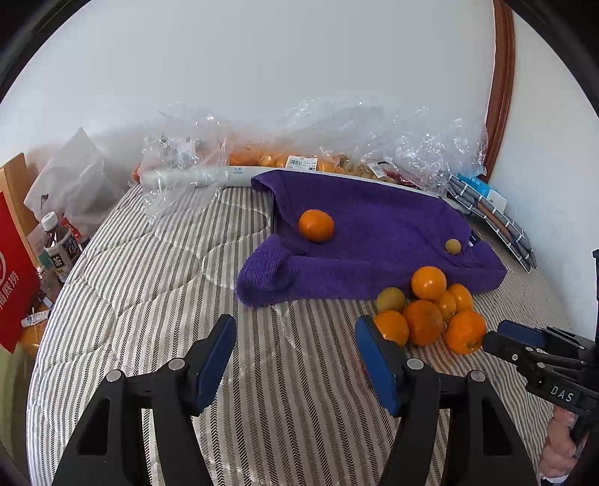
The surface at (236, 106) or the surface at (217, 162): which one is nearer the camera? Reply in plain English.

The surface at (217, 162), it seems.

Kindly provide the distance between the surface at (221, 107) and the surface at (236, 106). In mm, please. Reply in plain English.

Straight line: 33 millimetres.

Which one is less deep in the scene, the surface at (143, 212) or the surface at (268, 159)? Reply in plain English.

The surface at (143, 212) is closer to the camera.

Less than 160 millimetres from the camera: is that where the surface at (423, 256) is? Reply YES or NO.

NO.

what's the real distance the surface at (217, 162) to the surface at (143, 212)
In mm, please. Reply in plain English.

Approximately 130 millimetres.

